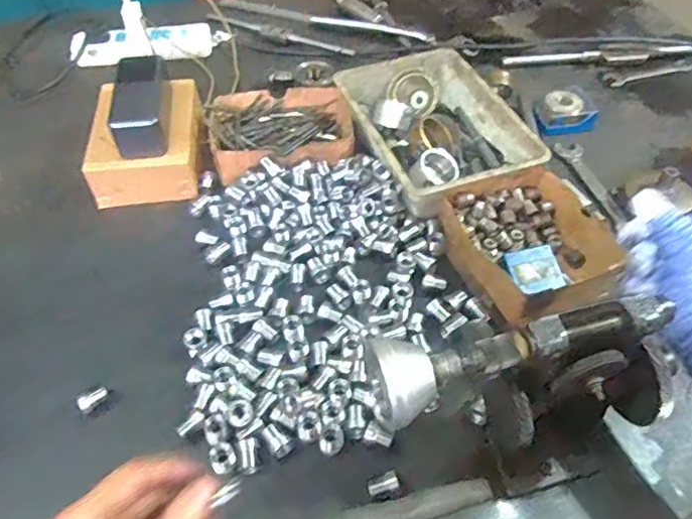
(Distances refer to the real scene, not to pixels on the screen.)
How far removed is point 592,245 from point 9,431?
0.58 meters

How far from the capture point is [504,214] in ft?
2.01

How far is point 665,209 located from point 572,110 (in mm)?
355

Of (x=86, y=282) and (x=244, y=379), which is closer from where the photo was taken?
(x=244, y=379)

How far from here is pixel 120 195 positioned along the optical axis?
0.65 meters

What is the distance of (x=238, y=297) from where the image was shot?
55.9 centimetres

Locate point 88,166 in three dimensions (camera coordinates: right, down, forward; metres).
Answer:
(-0.289, -0.104, 0.628)

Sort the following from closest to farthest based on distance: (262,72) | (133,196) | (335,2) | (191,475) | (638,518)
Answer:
(191,475) < (638,518) < (133,196) < (262,72) < (335,2)

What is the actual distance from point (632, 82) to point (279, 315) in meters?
0.67

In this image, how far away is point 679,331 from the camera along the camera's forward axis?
41.9cm

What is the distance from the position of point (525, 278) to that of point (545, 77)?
0.44 meters

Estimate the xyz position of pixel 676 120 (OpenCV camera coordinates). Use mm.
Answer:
(465, -196, 791)

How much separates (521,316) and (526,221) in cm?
14.1

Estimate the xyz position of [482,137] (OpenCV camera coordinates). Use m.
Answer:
(0.172, -0.153, 0.703)

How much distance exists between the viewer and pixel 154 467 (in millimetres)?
311

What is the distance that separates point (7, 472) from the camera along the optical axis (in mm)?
454

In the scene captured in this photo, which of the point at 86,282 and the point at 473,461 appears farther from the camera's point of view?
the point at 86,282

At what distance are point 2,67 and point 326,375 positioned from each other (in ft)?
2.46

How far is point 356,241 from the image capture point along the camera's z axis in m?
0.61

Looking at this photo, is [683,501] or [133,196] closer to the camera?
[683,501]

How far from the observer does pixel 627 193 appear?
0.66 meters

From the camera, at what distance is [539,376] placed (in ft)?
1.24

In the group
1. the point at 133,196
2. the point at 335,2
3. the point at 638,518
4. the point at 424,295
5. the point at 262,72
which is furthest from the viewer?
the point at 335,2
